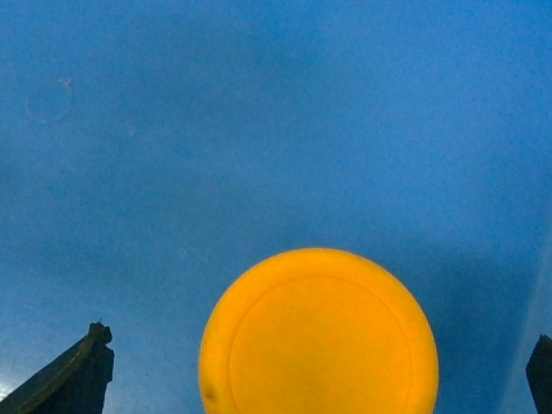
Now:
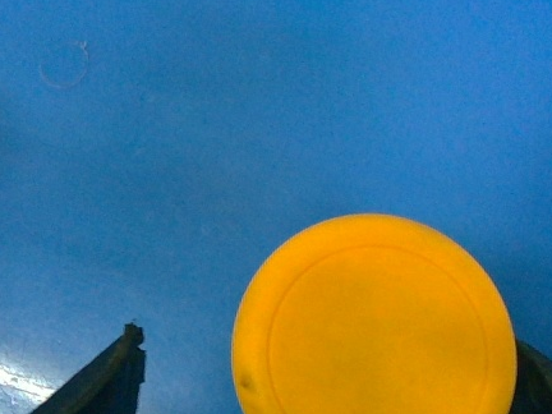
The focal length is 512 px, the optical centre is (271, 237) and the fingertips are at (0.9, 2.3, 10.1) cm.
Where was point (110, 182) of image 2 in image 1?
[94, 210]
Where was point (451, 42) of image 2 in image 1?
[410, 72]
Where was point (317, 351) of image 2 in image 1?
[270, 366]
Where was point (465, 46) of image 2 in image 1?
[422, 76]
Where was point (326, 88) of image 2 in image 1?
[297, 118]
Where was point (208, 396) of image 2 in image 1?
[186, 409]
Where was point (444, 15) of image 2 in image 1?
[403, 50]
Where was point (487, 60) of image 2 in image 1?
[442, 86]
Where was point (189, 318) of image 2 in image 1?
[168, 337]
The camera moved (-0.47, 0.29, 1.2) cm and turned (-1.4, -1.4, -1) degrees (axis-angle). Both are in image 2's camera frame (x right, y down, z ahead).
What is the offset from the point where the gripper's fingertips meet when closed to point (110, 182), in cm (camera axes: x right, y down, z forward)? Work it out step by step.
Match in image 1: (94, 210)
Lens distortion: small
Corrected for the turn = (94, 210) rotated by (1.4, 1.4, 1) degrees = (108, 195)
Disparity in y = 195 - 182 = 13 px
Pixels from centre = 195 - 237 = -42 px
Depth = (focal length * move down - pixels from centre * move ahead) / disparity = (512 * 0.29 - (-42) * 1.2) / 13 = (148.48 - (-50.4)) / 13 = 198.88 / 13 = 15.3 cm
Right of the camera = (x - centre x) * depth / focal length = (110 - 271) * 15.3 / 512 = -4.8 cm
Down from the camera = (y - centre y) * depth / focal length = (182 - 237) * 15.3 / 512 = -1.6 cm
Offset = (right, down, depth) - fingertips = (-4.8, -1.6, 15.3) - (0.9, 2.3, 10.1) = (-5.7, -3.9, 5.2) cm
Between the fingers? no
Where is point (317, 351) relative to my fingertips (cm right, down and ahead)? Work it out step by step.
Match in image 1: (270, 366)
Lens distortion: small
Corrected for the turn = (270, 366) rotated by (1.4, 1.4, 1) degrees = (280, 353)
Disparity in x = 280 - 317 = -37 px
Pixels from centre = 280 - 271 = 9 px
Depth = (focal length * move right - pixels from centre * move ahead) / disparity = (512 * (-0.47) - 9 * 1.2) / (-37) = (-240.64 - 10.8) / (-37) = -251.44 / (-37) = 6.8 cm
Right of the camera = (x - centre x) * depth / focal length = (317 - 271) * 6.8 / 512 = 0.6 cm
Down from the camera = (y - centre y) * depth / focal length = (351 - 237) * 6.8 / 512 = 1.5 cm
Offset = (right, down, depth) - fingertips = (0.6, 1.5, 6.8) - (0.9, 2.3, 10.1) = (-0.3, -0.8, -3.3) cm
Between the fingers? no
